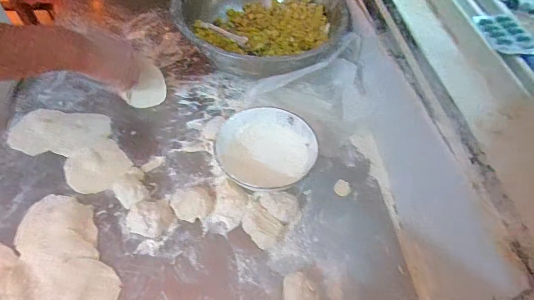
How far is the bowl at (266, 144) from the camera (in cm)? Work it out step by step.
Edges: (213, 148), (319, 148)
True span ~ 19.0 cm
Span in the image = 319 - 213 = 106 px
Focal length ~ 340 px
Distance from the camera = focal length * true span / span in the image = 340 * 19.0 / 106 = 60.9 cm
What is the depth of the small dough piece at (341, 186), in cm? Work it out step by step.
Edges: (333, 189), (351, 189)
True span ~ 3.2 cm
Span in the image = 351 - 333 = 18 px
Distance from the camera = focal length * true span / span in the image = 340 * 3.2 / 18 = 60.4 cm
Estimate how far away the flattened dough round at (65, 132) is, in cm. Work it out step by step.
Edges: (9, 130), (110, 134)
True span ~ 19.1 cm
Span in the image = sqrt((110 - 9)**2 + (134 - 130)**2) = 101 px
Distance from the camera = focal length * true span / span in the image = 340 * 19.1 / 101 = 64.3 cm
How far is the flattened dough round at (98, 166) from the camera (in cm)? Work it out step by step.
Edges: (66, 183), (125, 154)
True span ~ 11.6 cm
Span in the image = sqrt((125 - 66)**2 + (183 - 154)**2) = 66 px
Distance from the camera = focal length * true span / span in the image = 340 * 11.6 / 66 = 59.8 cm
